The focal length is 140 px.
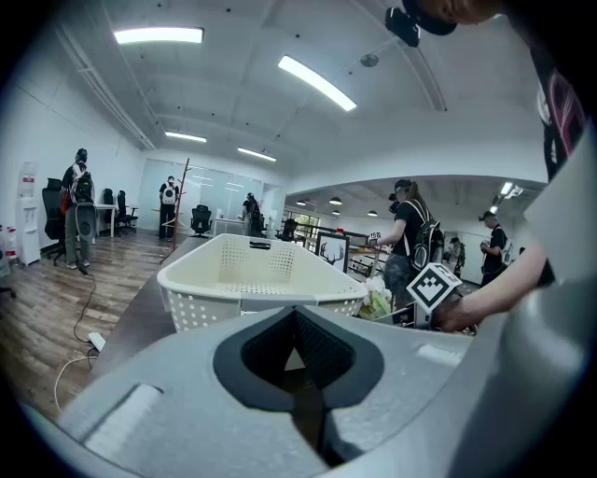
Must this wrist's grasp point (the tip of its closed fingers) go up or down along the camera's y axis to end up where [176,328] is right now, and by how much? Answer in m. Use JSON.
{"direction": "down", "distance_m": 0.049}

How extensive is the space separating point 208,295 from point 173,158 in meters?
5.759

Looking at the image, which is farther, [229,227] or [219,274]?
[229,227]

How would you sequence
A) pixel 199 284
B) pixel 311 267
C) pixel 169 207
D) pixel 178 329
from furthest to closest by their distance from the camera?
pixel 169 207
pixel 311 267
pixel 199 284
pixel 178 329

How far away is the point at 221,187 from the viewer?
170.93 inches

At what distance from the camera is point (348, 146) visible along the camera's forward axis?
3120mm

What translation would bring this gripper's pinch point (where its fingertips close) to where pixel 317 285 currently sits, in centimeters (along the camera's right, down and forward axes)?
(4.1, 5.4, 18.7)

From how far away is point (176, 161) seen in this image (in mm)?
3487

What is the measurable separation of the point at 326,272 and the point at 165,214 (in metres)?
4.372

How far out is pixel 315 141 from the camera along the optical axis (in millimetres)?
3922

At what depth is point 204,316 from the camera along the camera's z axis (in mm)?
115

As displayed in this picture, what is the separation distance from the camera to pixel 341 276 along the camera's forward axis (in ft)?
0.748

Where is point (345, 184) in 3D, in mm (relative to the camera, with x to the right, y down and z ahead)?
(1270, -1309, 3330)

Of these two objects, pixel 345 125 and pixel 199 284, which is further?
pixel 345 125

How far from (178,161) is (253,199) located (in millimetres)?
3170

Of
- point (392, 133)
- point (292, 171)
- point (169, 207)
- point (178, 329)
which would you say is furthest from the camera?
point (292, 171)

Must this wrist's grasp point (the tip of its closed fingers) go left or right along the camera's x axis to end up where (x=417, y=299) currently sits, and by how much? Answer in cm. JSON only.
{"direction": "right", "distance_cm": 20.8}

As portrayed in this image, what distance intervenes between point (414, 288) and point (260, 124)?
194.14 inches

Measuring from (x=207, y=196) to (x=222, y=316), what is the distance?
5.123 meters

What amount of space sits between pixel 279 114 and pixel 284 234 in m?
3.532

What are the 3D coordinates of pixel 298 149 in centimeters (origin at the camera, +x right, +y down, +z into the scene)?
(13.4, -307.2, 455.8)

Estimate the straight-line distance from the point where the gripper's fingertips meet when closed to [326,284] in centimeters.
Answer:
17.1

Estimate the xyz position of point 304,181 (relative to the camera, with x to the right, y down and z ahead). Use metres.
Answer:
(0.327, -1.920, 4.757)

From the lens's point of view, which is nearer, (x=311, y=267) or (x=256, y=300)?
(x=256, y=300)

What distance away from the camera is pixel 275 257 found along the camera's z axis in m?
0.478

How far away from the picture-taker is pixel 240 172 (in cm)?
456.8

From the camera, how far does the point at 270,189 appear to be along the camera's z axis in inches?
204.48
